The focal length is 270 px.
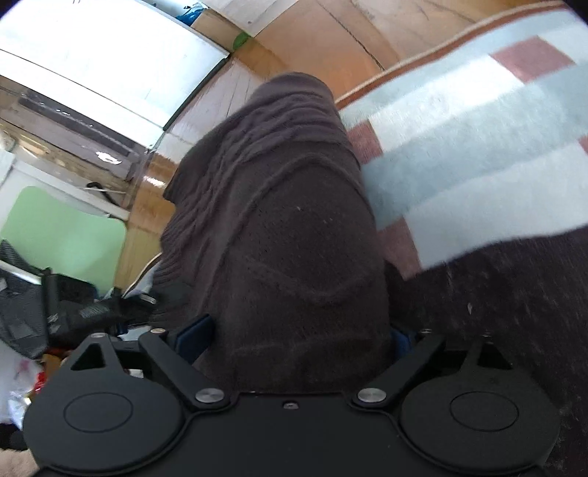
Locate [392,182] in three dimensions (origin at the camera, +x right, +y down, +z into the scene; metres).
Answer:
(0.072, -0.054, 0.180)

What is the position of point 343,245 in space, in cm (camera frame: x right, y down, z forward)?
(2.4, -0.6, 12.3)

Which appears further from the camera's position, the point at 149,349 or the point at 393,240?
the point at 393,240

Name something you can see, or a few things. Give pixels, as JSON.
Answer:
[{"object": "white appliance", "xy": [92, 55]}, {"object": "wooden floor", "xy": [330, 33]}]

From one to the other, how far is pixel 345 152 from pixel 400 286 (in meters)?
0.090

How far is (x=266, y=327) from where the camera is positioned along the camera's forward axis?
0.117 meters

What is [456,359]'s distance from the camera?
7.6 cm

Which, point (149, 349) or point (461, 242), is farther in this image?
point (461, 242)

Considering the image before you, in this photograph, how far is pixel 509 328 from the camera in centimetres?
9.8

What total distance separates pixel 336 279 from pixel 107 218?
4.206 feet

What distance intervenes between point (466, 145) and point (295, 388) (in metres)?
0.173

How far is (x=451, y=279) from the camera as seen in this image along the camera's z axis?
13.2 centimetres

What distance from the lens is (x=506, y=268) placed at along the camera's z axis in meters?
0.109

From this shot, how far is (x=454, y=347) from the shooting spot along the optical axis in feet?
0.256

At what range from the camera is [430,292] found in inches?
5.46

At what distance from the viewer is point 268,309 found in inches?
4.69

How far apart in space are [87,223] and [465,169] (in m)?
1.303

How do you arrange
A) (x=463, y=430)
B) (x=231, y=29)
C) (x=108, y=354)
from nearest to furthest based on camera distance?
(x=463, y=430) < (x=108, y=354) < (x=231, y=29)
